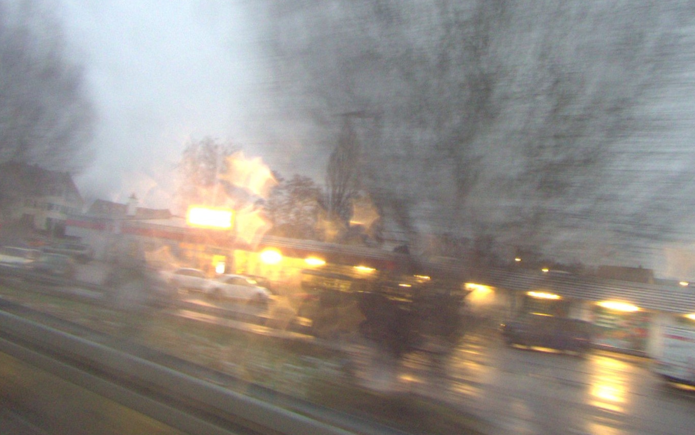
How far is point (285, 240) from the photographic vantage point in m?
44.6

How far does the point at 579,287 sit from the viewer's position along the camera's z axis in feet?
16.9

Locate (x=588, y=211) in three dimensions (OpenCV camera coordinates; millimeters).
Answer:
(2247, -55, 4609)

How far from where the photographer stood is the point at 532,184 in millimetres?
5280

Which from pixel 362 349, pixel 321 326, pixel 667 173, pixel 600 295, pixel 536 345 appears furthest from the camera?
pixel 362 349

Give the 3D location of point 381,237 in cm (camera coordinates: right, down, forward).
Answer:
(34, 19, 498)

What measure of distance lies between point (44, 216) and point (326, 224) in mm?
11285

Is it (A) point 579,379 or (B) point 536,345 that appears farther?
(A) point 579,379

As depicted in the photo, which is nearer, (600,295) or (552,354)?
(600,295)

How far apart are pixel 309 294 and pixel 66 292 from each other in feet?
57.7

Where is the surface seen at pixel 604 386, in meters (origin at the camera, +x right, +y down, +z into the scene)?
(9.38, 5.92, 17.60)

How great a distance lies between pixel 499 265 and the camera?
529 cm

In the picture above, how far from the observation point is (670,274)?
16.4 ft

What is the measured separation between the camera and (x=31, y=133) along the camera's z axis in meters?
12.2

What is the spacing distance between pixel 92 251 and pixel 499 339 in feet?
157

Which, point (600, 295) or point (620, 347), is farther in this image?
point (620, 347)

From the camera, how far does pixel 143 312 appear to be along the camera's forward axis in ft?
66.3

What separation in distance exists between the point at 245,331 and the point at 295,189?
1435 cm

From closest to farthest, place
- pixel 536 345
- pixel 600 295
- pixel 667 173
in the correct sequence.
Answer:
1. pixel 667 173
2. pixel 600 295
3. pixel 536 345

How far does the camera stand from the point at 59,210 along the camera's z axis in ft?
44.6

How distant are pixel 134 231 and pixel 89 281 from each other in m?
33.9

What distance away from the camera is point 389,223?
575cm

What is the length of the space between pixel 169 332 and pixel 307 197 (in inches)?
579
